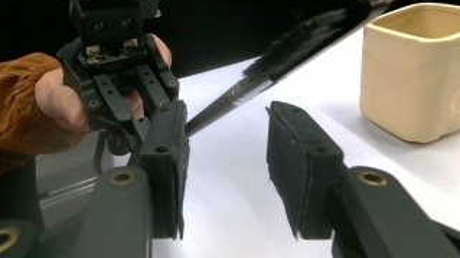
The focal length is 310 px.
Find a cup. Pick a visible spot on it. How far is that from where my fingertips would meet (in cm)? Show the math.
Where the fingertips would meet: at (224, 125), depth ~ 11.2 cm
Cup: at (423, 72), depth ~ 26.0 cm
Ahead = object depth - fingertip depth = 26.0 - 11.2 = 14.8 cm
Right of the fingertips ~ 17.8 cm
Down from the fingertips ~ -3.5 cm
Straight-line distance = sqrt(ahead**2 + right**2 + down**2) = sqrt(14.8**2 + 17.8**2 + (-3.5)**2) = 23.4 cm
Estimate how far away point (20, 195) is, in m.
0.426
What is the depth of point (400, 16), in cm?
31.5
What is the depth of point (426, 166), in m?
0.279
